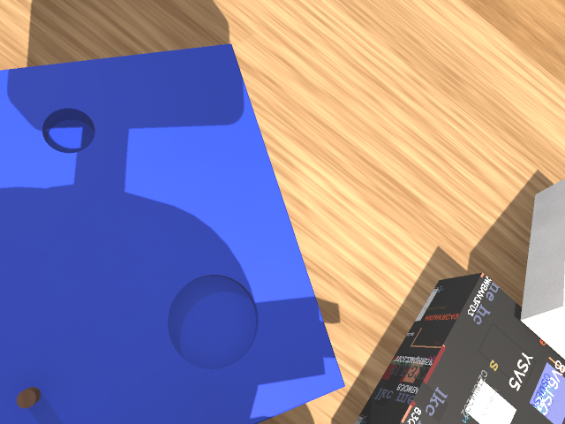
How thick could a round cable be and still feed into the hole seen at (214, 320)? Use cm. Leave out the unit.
3.0

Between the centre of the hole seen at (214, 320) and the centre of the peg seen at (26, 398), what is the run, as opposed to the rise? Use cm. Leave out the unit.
5.5

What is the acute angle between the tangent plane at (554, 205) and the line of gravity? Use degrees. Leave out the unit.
0

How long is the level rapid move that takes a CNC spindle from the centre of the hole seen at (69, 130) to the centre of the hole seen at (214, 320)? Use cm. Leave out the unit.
7.9

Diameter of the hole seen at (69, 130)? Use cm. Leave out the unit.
1.6

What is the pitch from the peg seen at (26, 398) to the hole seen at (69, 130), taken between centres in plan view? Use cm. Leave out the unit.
8.2

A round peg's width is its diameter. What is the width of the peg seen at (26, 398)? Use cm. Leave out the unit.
0.5

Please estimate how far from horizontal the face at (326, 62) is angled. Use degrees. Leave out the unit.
0

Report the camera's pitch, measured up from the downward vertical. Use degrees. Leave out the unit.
24

